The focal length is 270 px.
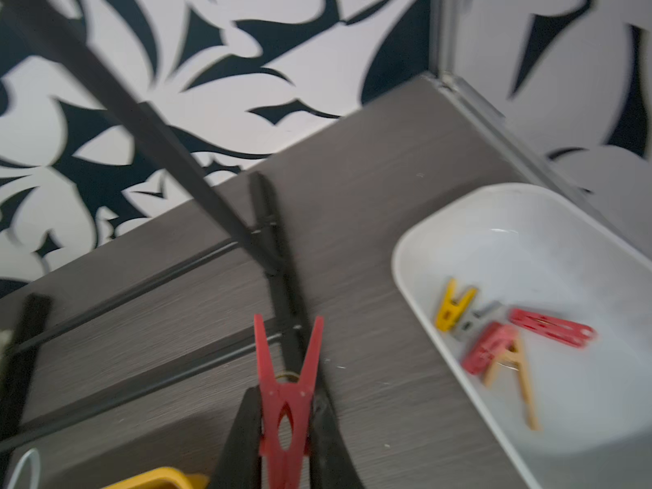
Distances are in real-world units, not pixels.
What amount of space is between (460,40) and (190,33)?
422 mm

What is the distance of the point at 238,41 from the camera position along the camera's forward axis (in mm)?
401

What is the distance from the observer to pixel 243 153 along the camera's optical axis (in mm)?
534

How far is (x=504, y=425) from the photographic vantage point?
0.260 metres

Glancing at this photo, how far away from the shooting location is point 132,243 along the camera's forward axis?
1.807 feet

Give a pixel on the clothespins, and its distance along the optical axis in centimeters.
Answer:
(549, 328), 27.8 centimeters

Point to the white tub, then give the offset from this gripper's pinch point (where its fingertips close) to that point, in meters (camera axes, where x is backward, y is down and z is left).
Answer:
(553, 254), offset (-0.212, -0.041, -0.238)

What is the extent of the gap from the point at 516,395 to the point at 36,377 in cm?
74.7

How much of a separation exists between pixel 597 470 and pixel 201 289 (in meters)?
0.469

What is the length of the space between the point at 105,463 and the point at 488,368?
0.495 m

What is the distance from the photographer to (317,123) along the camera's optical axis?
21.10 inches

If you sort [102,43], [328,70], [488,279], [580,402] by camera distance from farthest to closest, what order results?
1. [328,70]
2. [102,43]
3. [488,279]
4. [580,402]

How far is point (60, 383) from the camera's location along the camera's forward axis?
0.431 m

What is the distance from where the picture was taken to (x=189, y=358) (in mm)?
382

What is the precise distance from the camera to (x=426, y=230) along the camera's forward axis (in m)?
0.308

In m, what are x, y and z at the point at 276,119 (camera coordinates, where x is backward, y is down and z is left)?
(-0.507, -0.218, 0.095)

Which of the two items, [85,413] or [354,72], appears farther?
[354,72]

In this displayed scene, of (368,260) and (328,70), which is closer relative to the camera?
(368,260)

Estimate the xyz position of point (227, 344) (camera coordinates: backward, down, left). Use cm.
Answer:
(-37.5, 13.4, 14.3)

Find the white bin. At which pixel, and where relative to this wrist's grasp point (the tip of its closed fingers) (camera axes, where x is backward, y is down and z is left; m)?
(578,262), offset (-0.195, -0.035, -0.247)
